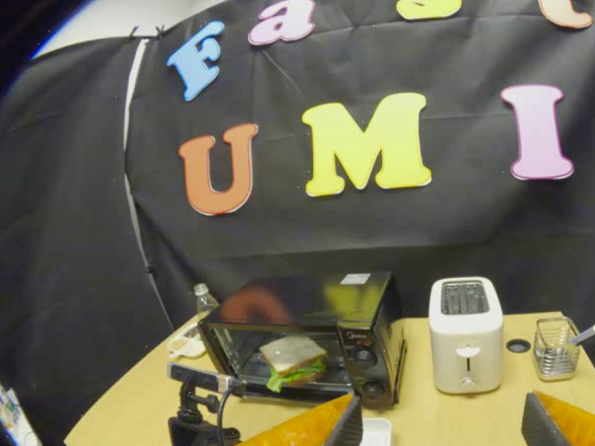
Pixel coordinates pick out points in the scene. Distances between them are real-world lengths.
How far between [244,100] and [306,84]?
0.690ft

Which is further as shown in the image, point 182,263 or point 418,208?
point 182,263

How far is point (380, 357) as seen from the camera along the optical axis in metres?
0.437

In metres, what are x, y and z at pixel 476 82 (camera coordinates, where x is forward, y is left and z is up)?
(0.697, -0.416, 0.446)

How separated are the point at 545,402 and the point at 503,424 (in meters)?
0.411

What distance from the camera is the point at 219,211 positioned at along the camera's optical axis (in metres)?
1.068

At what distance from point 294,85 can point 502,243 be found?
2.609 feet

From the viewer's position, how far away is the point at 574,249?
2.007 ft

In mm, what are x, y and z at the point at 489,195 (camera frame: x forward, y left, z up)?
(711, -467, 93)

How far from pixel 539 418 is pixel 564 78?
3.030ft

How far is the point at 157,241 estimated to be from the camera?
3.977 ft

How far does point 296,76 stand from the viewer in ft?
3.006

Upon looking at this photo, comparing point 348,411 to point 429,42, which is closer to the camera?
point 348,411

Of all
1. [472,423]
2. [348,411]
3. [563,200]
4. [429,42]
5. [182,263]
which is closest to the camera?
[348,411]

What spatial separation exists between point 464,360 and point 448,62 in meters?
0.828

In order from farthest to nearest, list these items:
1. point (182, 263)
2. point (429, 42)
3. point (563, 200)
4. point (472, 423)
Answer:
point (182, 263) > point (429, 42) > point (563, 200) > point (472, 423)

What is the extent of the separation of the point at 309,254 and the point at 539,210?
2.147ft

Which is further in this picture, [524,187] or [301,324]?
[524,187]

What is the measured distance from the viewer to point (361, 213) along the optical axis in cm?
87.8

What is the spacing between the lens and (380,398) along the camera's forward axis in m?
0.451

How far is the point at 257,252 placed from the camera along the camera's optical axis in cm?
103.1

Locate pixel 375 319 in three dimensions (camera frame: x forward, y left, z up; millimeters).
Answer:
(450, -110, -161)

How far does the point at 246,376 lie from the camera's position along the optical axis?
0.578 metres
